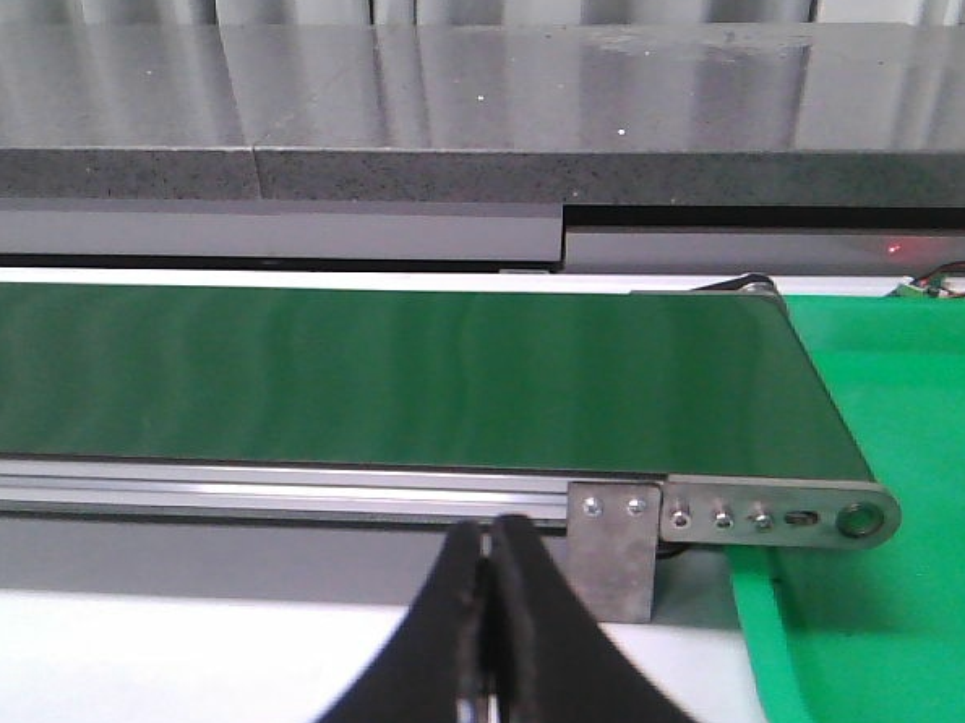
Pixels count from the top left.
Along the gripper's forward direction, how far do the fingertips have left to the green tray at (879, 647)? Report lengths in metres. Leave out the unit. 0.140
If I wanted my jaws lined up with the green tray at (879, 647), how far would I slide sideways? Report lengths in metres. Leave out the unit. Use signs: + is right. 0.144
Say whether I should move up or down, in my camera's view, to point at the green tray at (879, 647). down
